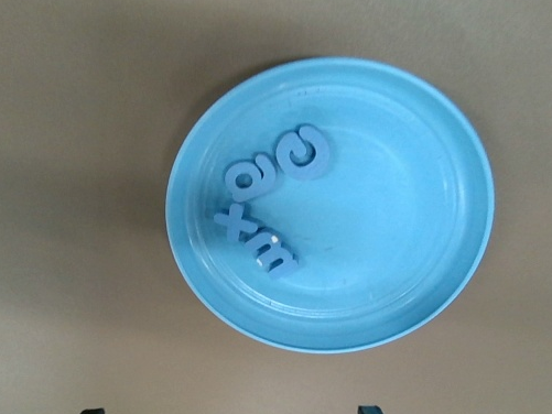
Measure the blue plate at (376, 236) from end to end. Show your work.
True size ≈ 19.3 cm
Edges: (166, 205), (493, 205)
Apparent size = 493 - 166 = 327 px
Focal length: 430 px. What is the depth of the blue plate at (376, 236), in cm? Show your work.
Depth = focal length * true size / apparent size = 430 * 19.3 / 327 = 25.4 cm
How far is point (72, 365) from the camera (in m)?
0.374
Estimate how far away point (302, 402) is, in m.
0.371
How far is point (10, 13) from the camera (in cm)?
23.9
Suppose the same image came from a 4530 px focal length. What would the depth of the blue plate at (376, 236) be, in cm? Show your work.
Depth = focal length * true size / apparent size = 4530 * 19.3 / 327 = 267.4 cm
